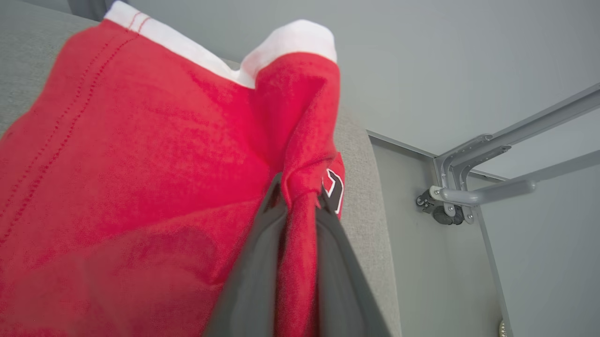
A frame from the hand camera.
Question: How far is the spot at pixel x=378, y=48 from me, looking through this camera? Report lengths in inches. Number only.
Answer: 19.0

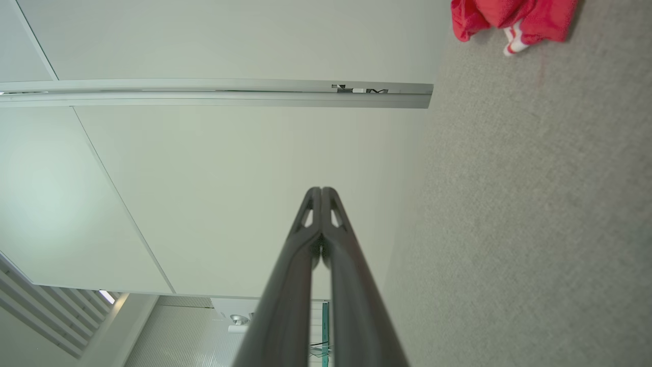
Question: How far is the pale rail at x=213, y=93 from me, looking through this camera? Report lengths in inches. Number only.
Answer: 26.2

